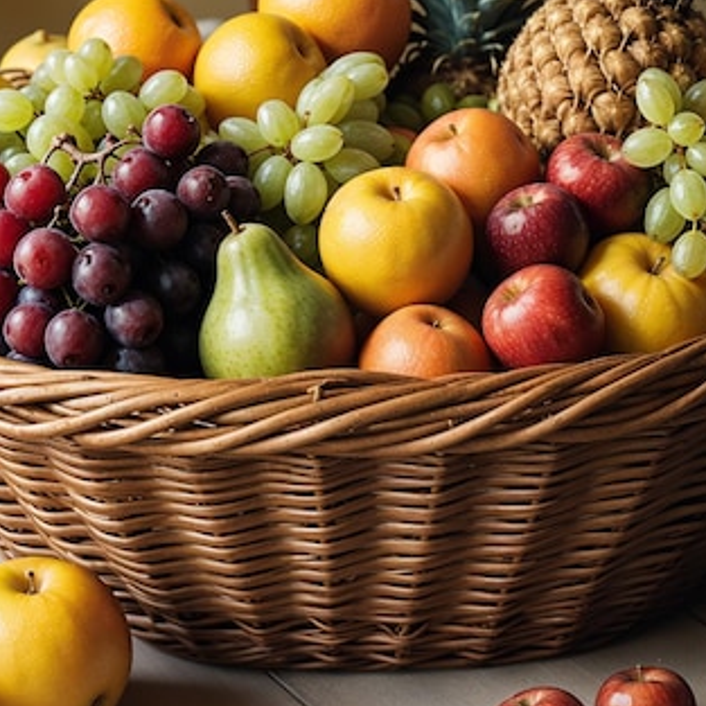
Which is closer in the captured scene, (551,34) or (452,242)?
(452,242)

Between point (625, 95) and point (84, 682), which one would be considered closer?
point (84, 682)

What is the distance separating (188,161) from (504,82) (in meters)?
0.26

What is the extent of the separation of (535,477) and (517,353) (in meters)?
0.06

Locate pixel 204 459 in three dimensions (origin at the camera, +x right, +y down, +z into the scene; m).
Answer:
(-0.07, 0.05, 0.80)

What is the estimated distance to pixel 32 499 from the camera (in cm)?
90

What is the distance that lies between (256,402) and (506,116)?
36 centimetres

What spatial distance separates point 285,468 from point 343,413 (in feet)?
0.18

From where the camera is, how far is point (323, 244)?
916 mm

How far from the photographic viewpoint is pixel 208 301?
0.90 metres

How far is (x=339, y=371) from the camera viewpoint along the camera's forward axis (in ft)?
2.55

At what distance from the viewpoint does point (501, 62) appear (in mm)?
1209

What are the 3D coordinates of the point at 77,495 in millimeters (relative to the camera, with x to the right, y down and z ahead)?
(-132, 68, 859)

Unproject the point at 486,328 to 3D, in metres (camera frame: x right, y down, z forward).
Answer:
(0.06, -0.01, 0.86)

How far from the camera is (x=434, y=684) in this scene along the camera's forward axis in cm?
89

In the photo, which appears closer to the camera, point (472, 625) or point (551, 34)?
point (472, 625)

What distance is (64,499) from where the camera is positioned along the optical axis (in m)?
0.88

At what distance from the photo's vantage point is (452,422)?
2.55 feet

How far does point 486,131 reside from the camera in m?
0.97

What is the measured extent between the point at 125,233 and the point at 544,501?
0.79 feet

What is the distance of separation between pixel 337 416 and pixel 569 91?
364 millimetres
